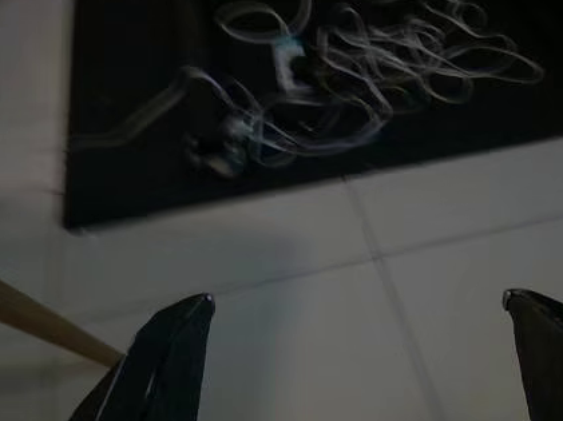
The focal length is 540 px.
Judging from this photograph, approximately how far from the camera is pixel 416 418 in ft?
2.569

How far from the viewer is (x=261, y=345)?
2.830ft

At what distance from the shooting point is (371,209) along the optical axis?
996mm

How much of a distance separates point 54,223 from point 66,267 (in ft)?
0.329

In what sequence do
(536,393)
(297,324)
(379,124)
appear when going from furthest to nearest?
(379,124)
(297,324)
(536,393)

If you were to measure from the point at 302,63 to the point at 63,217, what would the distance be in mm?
600

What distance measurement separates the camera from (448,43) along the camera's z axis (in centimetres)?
126.6

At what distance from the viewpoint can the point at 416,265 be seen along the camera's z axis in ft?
3.010

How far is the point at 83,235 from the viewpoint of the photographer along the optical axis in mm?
1008

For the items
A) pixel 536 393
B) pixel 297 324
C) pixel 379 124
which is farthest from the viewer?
pixel 379 124

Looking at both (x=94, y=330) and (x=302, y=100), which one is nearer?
(x=94, y=330)

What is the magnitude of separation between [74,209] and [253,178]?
1.105 feet

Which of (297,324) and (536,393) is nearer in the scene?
(536,393)

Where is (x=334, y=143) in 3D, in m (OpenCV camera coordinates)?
(0.109, -0.133, 1.098)

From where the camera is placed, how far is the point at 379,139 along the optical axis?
1098mm

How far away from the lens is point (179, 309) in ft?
0.335

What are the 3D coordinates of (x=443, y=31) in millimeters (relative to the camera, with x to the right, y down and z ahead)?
(387, -427, 1293)

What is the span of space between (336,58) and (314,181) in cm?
35.3

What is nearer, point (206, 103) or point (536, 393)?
point (536, 393)

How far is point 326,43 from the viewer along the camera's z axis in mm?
1272

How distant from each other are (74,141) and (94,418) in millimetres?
1162

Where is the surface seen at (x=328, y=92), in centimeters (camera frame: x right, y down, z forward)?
(10.2, -25.2, 117.9)

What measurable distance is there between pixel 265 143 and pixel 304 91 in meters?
0.167
